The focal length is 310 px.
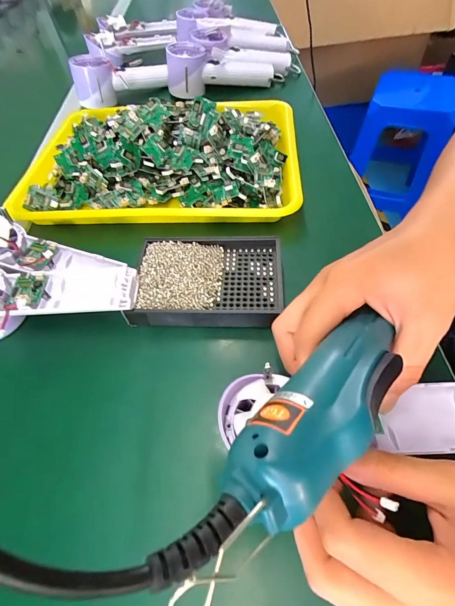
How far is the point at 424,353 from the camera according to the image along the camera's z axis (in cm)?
17.9

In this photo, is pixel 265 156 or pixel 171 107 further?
pixel 171 107

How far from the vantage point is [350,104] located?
1357 millimetres

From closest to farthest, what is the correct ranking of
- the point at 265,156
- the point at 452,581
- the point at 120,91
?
the point at 452,581, the point at 265,156, the point at 120,91

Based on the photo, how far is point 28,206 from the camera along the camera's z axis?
361 mm

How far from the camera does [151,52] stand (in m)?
0.62

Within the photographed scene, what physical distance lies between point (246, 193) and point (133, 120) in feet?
0.54

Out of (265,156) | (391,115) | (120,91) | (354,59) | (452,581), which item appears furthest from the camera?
(354,59)

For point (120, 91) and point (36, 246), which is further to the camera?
point (120, 91)

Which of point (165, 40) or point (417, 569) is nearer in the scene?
point (417, 569)

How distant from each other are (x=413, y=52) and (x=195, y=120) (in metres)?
1.40

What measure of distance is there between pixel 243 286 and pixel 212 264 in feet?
0.13

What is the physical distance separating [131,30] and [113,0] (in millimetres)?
1999

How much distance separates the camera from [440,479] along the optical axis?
15.2cm

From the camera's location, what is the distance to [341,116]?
135.8 cm

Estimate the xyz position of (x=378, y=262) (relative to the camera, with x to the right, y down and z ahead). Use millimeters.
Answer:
(89, -24, 184)

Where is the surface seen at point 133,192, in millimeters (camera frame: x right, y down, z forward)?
(-110, -130, 367)

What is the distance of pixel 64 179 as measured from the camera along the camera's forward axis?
1.269ft

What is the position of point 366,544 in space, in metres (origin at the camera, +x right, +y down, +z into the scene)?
(0.059, 0.103, 0.133)

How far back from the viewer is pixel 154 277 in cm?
28.5

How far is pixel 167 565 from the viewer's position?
0.09 metres

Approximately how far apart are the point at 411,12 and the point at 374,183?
1.831 feet

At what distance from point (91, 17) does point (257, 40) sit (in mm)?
2163
